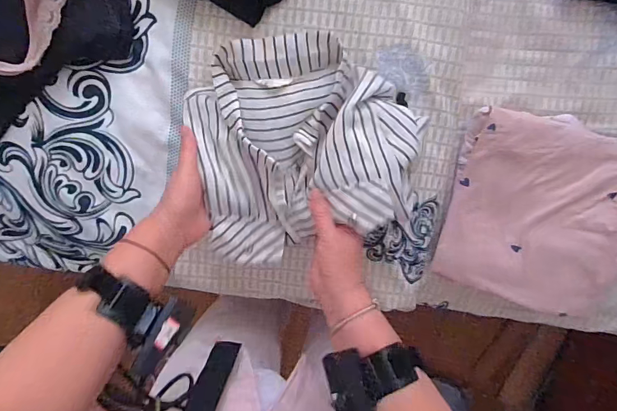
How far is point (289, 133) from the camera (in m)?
0.406
